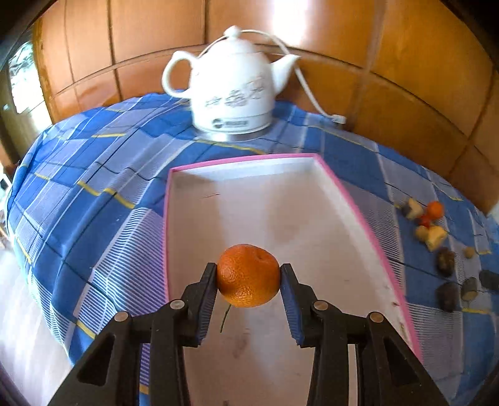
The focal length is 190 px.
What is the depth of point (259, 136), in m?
0.306
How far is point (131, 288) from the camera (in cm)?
12.7
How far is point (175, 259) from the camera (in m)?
0.154
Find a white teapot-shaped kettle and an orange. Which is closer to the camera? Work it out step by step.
White teapot-shaped kettle: pixel (234, 85), depth ≈ 22.5 cm
Orange: pixel (248, 274), depth ≈ 9.7 cm
Comparison: 9.7 < 22.5
Answer: orange
